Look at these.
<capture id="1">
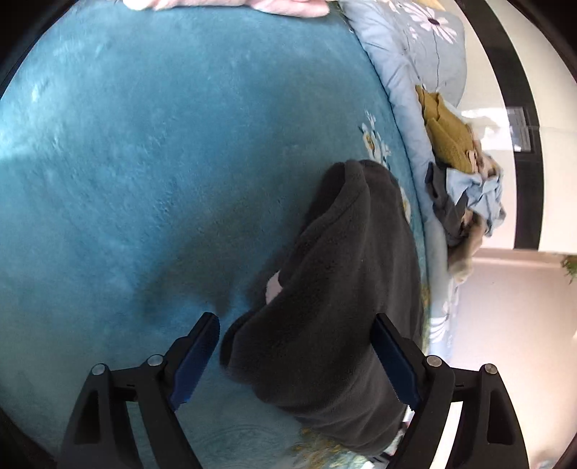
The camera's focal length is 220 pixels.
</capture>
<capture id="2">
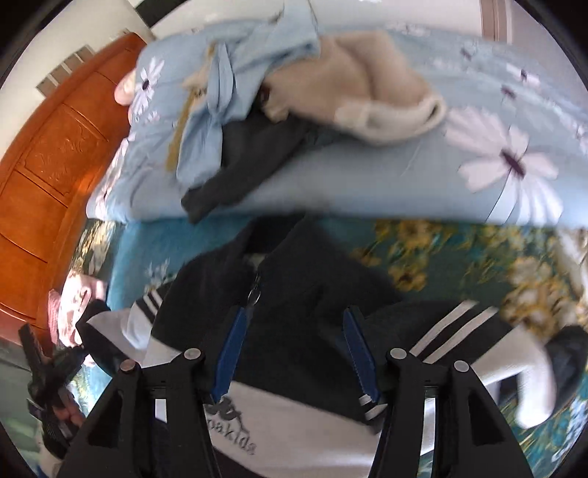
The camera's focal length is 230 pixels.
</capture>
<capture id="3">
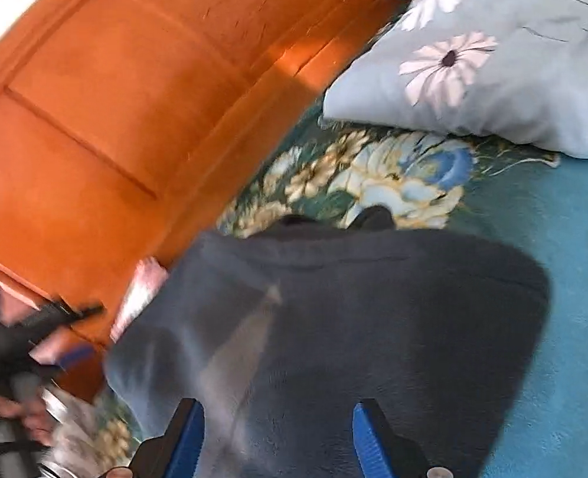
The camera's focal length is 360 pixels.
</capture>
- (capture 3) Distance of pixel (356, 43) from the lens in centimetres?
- 69.4 centimetres
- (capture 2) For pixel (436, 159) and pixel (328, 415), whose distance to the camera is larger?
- Pixel (436, 159)
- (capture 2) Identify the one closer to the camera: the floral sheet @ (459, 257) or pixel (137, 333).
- The floral sheet @ (459, 257)
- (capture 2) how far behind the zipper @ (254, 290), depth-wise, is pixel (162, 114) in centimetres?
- 27.0 centimetres
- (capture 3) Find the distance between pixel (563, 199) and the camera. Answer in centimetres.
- 22.0 centimetres
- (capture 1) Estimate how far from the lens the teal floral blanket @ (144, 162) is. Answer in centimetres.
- 9.6 centimetres
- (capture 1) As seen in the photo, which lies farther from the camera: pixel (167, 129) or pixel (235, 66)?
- Pixel (235, 66)
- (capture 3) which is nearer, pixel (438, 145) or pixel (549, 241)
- Pixel (549, 241)
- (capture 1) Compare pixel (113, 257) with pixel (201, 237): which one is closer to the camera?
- Pixel (113, 257)
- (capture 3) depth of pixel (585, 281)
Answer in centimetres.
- 17.2 centimetres
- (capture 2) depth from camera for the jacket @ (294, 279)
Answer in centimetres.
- 21.3 centimetres
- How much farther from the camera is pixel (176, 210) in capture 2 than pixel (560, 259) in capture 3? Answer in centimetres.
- 15.1 centimetres
